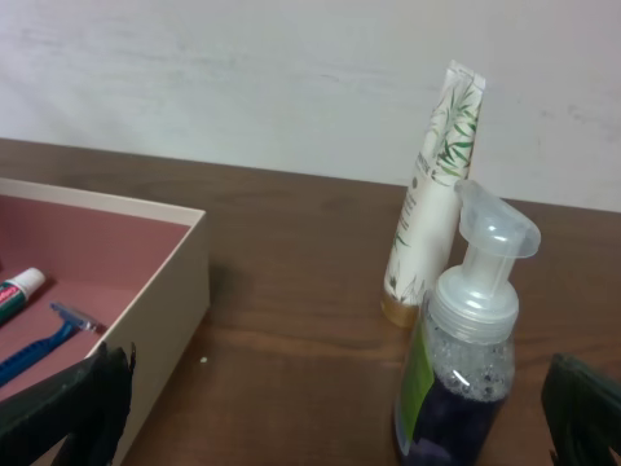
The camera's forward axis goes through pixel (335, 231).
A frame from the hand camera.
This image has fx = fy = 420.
Q: Where does the pump bottle lie, in cm, relative to the point between the gripper's closed fingertips? Use camera axes x right, y down, z forward.
A: 5.7, 3.1, 9.6
Q: Using the camera's axis convention (x right, y down, z forward), give the vector in cm that goes from the gripper's fingertips to the white leaf-printed tube.
A: 6.6, -2.9, 21.9
